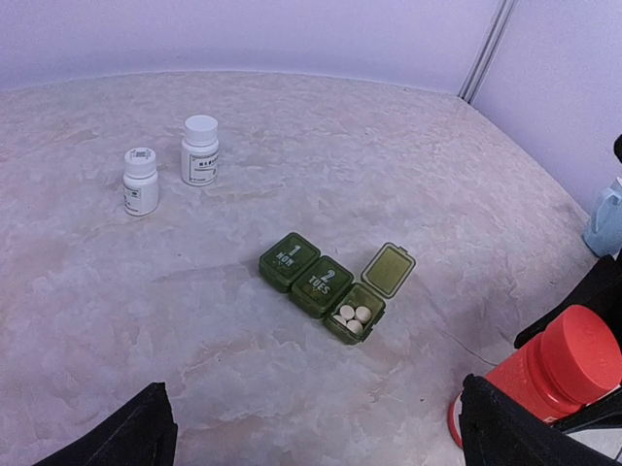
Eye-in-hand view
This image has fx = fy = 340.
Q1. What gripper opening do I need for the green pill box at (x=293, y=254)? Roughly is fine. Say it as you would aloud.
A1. three centimetres

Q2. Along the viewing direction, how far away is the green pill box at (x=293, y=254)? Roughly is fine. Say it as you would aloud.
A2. twenty-four centimetres

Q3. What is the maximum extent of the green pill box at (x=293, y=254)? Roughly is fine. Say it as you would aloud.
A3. four centimetres

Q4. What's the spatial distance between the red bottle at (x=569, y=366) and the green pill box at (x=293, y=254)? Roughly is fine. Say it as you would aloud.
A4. eighteen centimetres

